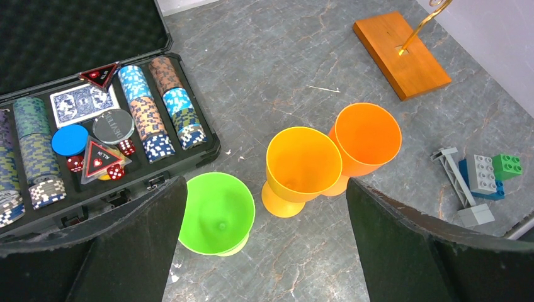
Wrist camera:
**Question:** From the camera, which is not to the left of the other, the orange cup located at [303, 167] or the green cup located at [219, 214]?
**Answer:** The orange cup

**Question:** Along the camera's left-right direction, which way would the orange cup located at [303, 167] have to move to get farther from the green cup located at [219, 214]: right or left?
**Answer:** Right

